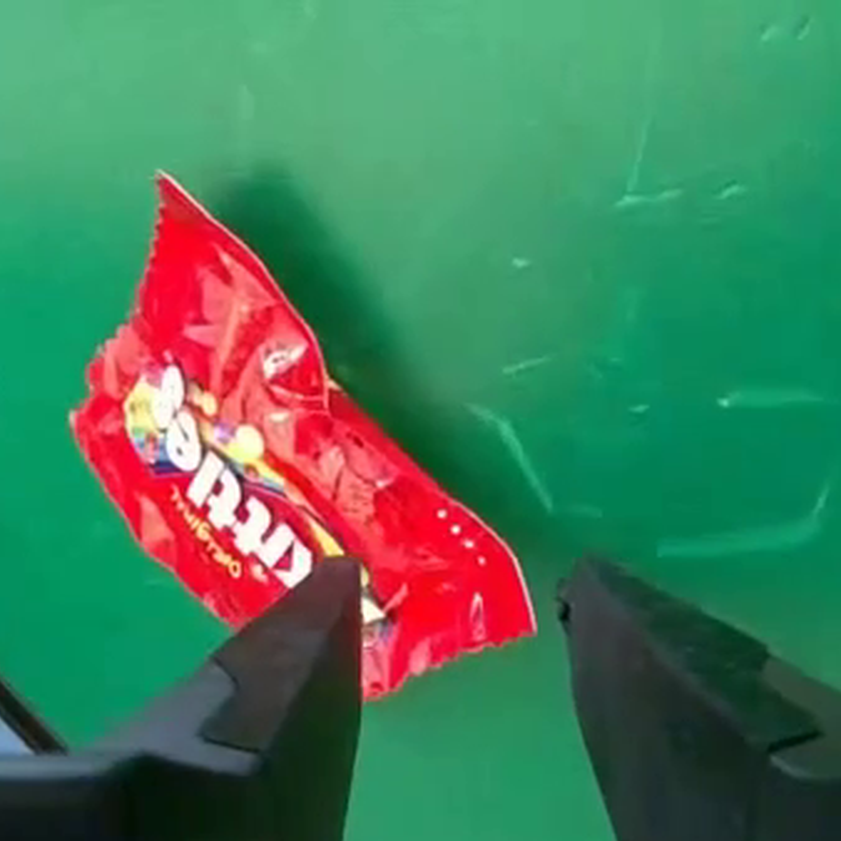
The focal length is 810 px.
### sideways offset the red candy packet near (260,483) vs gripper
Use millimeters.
31 millimeters left

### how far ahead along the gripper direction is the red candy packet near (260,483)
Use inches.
roughly 0.7 inches

